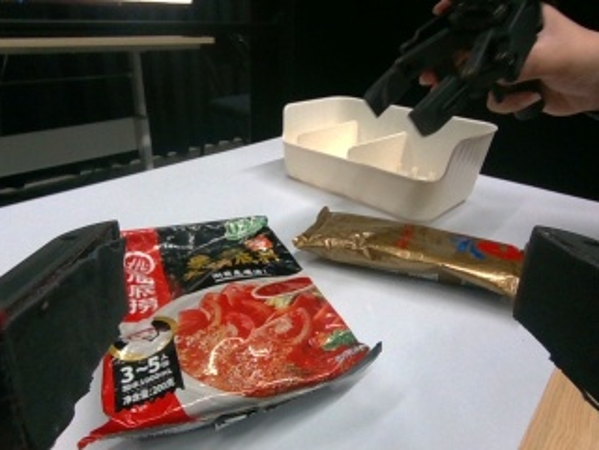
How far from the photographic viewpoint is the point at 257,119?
5.343 ft

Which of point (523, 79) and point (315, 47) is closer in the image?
point (523, 79)

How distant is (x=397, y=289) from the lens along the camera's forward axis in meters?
0.338

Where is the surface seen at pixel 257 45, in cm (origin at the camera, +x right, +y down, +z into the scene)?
(-16.0, -67.4, 152.4)

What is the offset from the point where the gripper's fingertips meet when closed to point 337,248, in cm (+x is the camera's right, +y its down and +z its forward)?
(2.7, 1.2, 23.4)

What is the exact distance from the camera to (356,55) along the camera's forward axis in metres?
1.219

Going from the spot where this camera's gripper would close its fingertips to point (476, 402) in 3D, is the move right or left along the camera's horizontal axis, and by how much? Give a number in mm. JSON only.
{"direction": "right", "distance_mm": 98}

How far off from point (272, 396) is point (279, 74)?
4.798ft

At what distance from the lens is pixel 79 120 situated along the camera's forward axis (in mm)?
1918

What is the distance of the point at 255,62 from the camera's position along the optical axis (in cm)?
155.3

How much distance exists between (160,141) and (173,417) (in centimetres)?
250.6

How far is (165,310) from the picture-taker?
24.9 cm

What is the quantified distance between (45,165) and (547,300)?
1.922m

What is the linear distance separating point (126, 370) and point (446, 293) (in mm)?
248

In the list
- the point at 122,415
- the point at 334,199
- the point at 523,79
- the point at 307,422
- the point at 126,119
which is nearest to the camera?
the point at 122,415

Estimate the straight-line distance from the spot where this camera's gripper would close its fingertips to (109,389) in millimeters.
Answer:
145

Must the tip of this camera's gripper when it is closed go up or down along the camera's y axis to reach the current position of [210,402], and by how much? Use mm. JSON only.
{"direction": "down", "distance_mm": 76}

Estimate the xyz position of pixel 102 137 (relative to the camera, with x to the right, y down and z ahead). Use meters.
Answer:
(-0.878, -0.387, 1.766)

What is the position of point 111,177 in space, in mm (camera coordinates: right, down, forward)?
(-1022, -259, 2163)

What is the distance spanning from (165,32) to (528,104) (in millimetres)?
1193

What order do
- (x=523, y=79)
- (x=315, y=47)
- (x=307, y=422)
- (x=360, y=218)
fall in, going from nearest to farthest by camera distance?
(x=307, y=422) < (x=523, y=79) < (x=360, y=218) < (x=315, y=47)

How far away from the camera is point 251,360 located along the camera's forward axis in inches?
8.32

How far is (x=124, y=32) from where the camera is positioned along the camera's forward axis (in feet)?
3.757

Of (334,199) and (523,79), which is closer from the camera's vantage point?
(523,79)

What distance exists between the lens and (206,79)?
2533mm

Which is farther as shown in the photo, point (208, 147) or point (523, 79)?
point (208, 147)

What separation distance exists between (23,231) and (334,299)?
0.310 m
